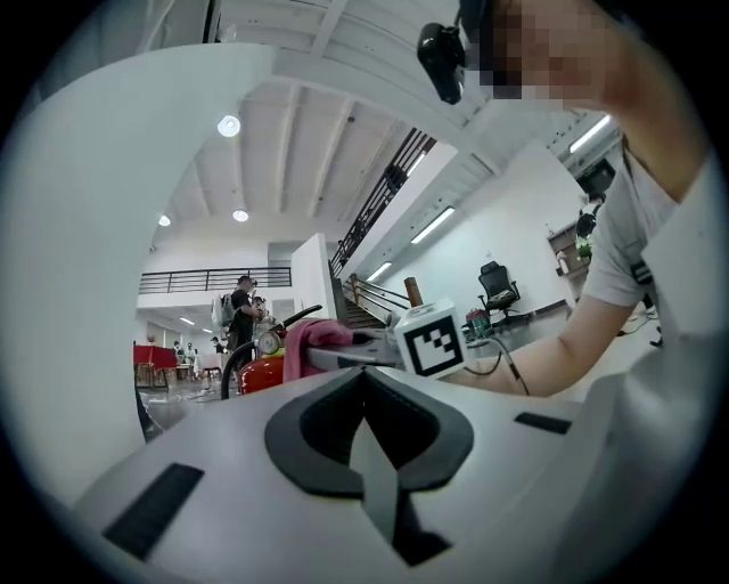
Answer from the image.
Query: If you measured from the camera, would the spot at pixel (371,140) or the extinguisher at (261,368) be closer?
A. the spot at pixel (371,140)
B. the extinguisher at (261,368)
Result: B
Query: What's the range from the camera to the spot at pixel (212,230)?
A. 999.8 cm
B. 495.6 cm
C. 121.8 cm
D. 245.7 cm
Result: B
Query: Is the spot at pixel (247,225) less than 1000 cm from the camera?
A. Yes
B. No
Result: A
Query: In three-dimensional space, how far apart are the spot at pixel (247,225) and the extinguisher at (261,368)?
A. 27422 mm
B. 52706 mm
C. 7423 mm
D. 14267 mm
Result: C
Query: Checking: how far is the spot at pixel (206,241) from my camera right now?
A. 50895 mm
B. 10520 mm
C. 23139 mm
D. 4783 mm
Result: D
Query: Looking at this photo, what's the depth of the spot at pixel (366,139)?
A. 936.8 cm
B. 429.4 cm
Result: B
